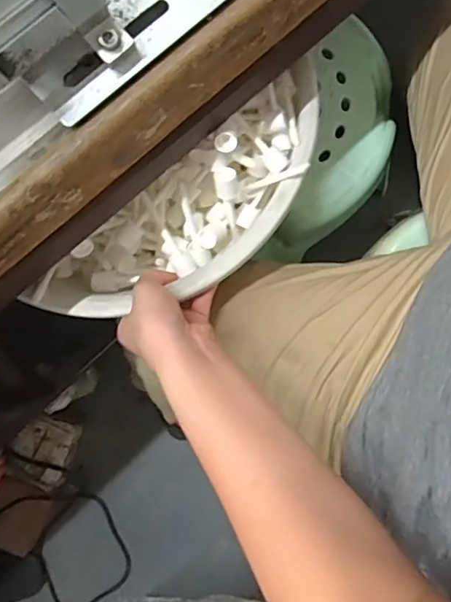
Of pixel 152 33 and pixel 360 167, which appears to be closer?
pixel 152 33

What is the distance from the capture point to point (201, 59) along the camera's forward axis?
1.029 feet

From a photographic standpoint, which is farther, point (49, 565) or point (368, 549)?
point (49, 565)

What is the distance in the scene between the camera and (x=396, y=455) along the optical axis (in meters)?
0.346

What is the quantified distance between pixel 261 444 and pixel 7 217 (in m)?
0.201

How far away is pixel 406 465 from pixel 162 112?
26.9 cm

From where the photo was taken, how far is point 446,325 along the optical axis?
1.049ft

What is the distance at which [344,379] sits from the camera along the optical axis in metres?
0.401

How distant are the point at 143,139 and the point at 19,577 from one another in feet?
3.089

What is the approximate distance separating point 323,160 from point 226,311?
239 mm

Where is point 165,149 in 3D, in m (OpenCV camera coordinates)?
(-0.043, -0.114, 0.387)

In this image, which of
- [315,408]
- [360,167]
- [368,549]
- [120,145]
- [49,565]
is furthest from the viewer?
[49,565]

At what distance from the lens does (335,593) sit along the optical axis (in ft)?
0.927

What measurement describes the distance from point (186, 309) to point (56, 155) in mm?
179

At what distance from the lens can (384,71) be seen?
1.971 feet

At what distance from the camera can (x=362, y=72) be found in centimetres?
59.7

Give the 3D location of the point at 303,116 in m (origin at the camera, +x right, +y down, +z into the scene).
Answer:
(0.070, -0.166, 0.445)

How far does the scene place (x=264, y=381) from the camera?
442 millimetres

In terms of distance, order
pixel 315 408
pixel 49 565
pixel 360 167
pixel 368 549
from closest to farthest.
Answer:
pixel 368 549
pixel 315 408
pixel 360 167
pixel 49 565

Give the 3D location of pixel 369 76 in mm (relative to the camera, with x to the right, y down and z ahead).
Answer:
(178, -278, 597)

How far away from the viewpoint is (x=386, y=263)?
46.3cm

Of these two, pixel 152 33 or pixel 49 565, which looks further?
pixel 49 565

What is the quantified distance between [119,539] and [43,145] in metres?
0.881
